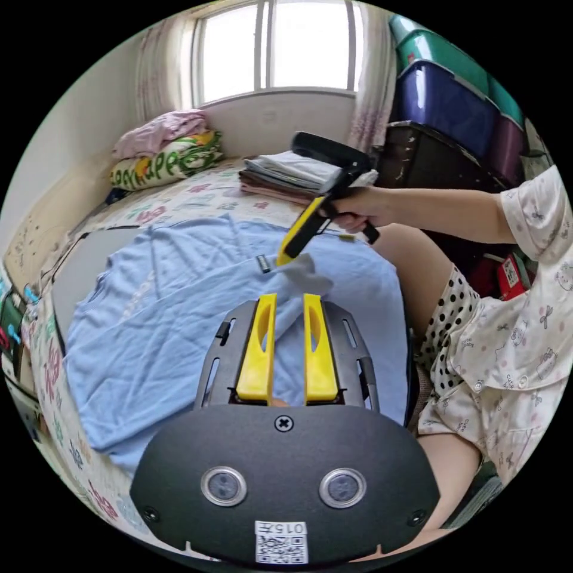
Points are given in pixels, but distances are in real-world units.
straight-line distance point column 346, row 205 to point column 428, row 333:
40.3 cm
3D distance between point column 233, row 426 and point column 333, row 393:
4.1 cm
camera-to-point column 346, row 205 distance:
21.7 cm
